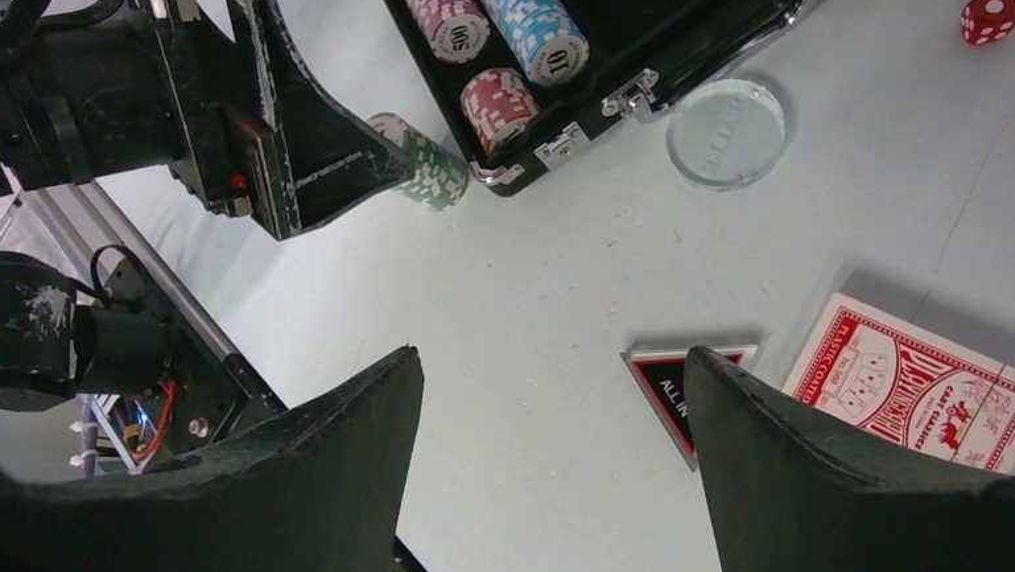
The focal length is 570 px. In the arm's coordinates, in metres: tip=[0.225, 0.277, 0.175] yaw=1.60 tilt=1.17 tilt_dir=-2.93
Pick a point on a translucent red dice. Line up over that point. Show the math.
Translucent red dice: at (989, 19)
Going straight down, the gripper lands at: (677, 396)
Gap right in the image ~ 0.160 m
Gap up in the image ~ 0.168 m
Image right, in the arm's axes = (cos(yaw), sin(yaw)) = (cos(1.60), sin(1.60)) = (-0.029, 1.000)
Image up, in the arm's axes = (-sin(yaw), cos(yaw)) = (-1.000, -0.029)
Move = gap right * image right + gap up * image up = 0.160 * (-0.029, 1.000) + 0.168 * (-1.000, -0.029) = (-0.173, 0.155) m
Goal = tip + move = (0.225, 0.277) + (-0.173, 0.155) = (0.052, 0.432) m
Distance to move = sqrt((-0.173)**2 + 0.155**2) = 0.232 m
Lined up already (within 0.02 m)? 0.232 >= 0.02, so no
